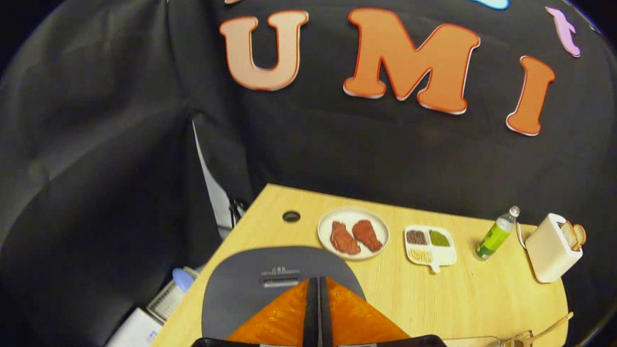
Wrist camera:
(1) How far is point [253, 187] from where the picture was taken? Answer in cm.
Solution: 112.0 cm, roughly.
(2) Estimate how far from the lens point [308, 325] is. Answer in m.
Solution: Its depth is about 0.084 m.
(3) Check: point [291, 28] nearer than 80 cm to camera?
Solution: yep
